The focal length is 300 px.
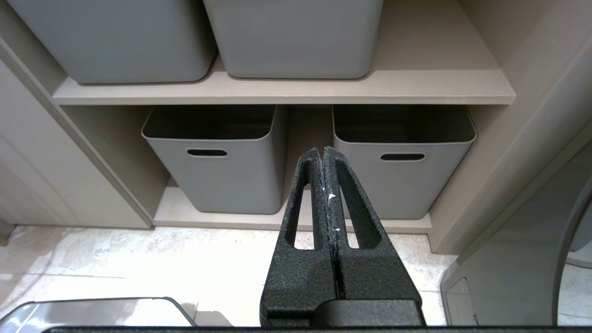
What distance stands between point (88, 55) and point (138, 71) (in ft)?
0.236

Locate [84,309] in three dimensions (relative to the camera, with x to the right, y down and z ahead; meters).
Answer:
(-0.326, 0.216, 0.454)

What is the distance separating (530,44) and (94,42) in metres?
0.625

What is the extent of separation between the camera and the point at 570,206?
0.341 metres

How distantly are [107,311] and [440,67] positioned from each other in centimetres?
65.2

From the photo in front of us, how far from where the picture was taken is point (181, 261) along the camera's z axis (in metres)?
0.768

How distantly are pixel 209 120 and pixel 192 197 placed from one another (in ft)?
0.756

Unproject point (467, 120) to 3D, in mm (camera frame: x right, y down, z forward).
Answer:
(332, -93, 571)

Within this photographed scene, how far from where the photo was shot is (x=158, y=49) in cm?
43.2

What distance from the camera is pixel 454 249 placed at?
0.723 metres

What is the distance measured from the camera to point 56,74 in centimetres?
48.9

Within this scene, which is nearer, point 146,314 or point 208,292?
point 146,314

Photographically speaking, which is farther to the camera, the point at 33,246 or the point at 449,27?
the point at 33,246

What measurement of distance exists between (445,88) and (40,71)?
0.631 m

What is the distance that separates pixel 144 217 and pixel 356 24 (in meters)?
0.689

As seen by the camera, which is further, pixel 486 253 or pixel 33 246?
pixel 33 246

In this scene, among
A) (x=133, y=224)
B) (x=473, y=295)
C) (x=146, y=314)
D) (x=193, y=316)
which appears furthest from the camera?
(x=133, y=224)

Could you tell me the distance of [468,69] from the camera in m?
0.482

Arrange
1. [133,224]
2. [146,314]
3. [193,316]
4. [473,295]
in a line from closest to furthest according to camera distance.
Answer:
[146,314] < [473,295] < [193,316] < [133,224]

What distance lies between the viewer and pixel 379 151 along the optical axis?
0.552 m

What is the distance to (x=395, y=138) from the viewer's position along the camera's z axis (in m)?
0.858

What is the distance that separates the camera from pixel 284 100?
465mm

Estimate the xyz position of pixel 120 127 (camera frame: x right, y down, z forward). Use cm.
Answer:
(-38.5, -9.1, 64.9)
